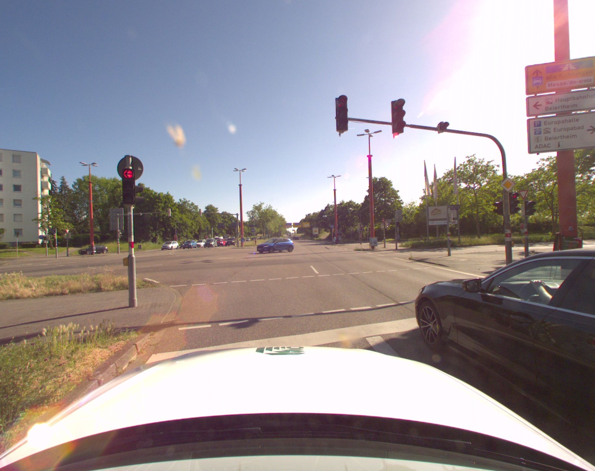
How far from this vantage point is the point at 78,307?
259 inches

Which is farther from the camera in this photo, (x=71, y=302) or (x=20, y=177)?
(x=20, y=177)

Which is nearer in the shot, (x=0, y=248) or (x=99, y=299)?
(x=99, y=299)

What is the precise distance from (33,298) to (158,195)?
5951 cm

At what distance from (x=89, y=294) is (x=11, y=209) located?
6428 centimetres

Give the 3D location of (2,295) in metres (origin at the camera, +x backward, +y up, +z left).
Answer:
(-7.85, -1.71, 8.55)

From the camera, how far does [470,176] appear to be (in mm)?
36440

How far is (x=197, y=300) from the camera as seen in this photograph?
7.15m

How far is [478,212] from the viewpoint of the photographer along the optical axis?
39012 millimetres

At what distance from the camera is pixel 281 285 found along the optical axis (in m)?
9.40

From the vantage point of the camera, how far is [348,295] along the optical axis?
7804mm

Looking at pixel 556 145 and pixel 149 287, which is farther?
pixel 556 145

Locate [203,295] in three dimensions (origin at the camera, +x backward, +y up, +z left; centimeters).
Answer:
(-785, -163, 261)

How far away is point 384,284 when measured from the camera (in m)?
9.59

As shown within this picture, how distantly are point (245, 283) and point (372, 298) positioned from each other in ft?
14.6

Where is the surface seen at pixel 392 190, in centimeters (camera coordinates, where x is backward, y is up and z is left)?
(-6647, 968, -2085)

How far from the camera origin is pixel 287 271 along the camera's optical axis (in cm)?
1301

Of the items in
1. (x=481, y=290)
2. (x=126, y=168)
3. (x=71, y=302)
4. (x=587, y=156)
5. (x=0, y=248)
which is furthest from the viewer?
(x=0, y=248)

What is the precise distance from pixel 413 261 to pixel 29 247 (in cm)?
6277

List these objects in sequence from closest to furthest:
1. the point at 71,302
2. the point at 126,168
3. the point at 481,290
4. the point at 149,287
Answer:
the point at 481,290
the point at 126,168
the point at 71,302
the point at 149,287

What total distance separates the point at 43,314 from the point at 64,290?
2.96m

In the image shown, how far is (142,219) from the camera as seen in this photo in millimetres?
60259

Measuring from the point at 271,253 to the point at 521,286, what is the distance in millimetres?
24441
